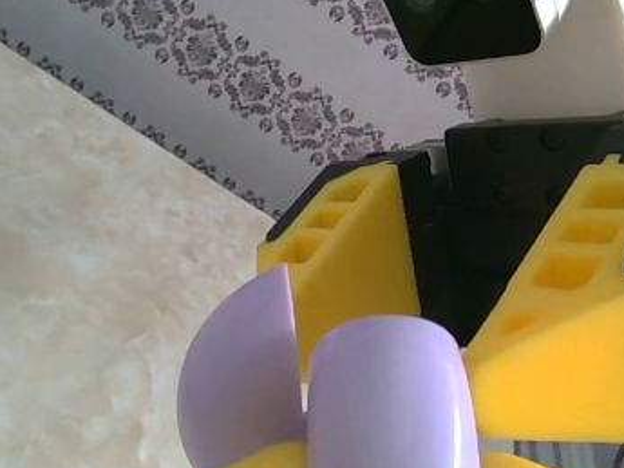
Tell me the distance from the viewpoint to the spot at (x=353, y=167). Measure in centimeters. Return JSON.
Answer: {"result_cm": 19.5}
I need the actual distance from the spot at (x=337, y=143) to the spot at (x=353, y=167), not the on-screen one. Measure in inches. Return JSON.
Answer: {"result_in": 20.2}
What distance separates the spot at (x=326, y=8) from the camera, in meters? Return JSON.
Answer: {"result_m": 0.646}
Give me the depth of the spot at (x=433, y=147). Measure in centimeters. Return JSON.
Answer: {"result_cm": 21.3}
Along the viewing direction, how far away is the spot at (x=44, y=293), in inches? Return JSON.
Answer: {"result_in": 18.5}
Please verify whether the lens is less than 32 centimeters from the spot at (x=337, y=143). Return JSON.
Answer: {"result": false}
